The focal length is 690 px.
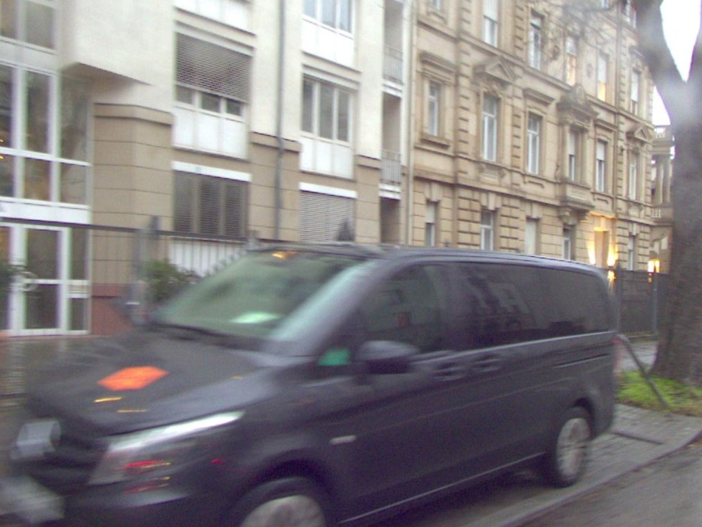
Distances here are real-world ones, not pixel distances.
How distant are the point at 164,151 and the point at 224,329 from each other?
39.3 ft

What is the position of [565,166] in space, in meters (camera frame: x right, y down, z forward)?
(8.62, -3.73, 27.94)

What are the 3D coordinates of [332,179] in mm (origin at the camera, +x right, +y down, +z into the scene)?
(-500, -2163, 18824)

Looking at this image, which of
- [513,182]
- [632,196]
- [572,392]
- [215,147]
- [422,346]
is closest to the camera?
[422,346]

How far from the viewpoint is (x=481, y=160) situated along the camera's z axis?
23652 mm

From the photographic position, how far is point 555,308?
5.32 meters

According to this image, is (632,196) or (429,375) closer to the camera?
(429,375)

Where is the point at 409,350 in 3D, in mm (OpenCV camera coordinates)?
(321, 457, 3762)

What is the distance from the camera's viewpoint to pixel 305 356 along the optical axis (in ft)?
11.5

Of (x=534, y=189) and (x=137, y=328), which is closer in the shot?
(x=137, y=328)

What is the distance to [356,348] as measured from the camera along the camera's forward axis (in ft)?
12.3

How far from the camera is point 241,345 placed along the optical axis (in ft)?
12.0

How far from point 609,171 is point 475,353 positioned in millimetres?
29360

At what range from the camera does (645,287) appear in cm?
1946

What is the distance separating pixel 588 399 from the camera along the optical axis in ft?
19.6

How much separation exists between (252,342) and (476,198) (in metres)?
20.5

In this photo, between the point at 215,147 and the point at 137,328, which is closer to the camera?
the point at 137,328

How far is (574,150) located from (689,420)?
2282 centimetres

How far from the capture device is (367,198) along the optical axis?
65.0 ft

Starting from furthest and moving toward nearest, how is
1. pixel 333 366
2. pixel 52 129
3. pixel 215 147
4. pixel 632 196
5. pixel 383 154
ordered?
pixel 632 196 → pixel 383 154 → pixel 215 147 → pixel 52 129 → pixel 333 366

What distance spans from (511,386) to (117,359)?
2725 mm

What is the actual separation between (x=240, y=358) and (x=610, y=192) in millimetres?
30440

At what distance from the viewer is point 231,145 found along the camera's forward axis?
54.7 feet
